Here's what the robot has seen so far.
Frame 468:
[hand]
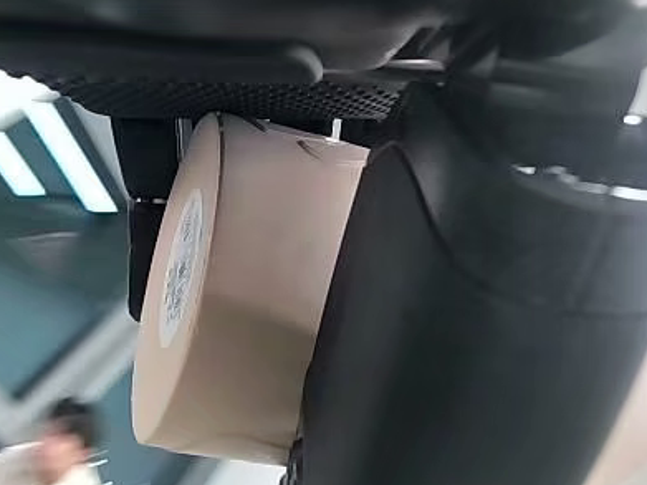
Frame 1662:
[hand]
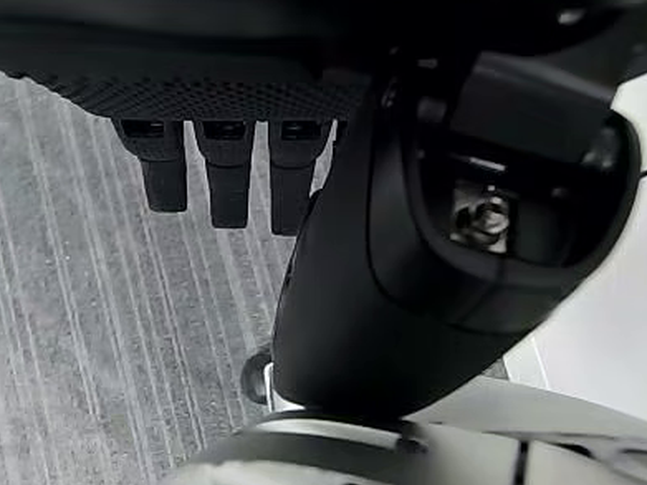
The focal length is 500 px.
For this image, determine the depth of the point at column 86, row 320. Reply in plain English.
Estimated at 0.554 m.
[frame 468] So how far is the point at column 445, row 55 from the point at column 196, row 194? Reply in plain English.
It's about 0.052 m.
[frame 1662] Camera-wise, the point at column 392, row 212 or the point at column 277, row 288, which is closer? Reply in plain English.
the point at column 392, row 212
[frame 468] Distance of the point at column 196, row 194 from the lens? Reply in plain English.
I'd say 0.094 m.
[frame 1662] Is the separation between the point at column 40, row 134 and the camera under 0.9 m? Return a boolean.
True
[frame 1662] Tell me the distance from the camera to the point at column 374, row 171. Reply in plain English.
Close to 0.064 m.
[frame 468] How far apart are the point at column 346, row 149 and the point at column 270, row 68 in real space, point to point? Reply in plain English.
I get 0.039 m.
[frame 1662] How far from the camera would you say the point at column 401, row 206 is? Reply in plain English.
Looks like 0.061 m.
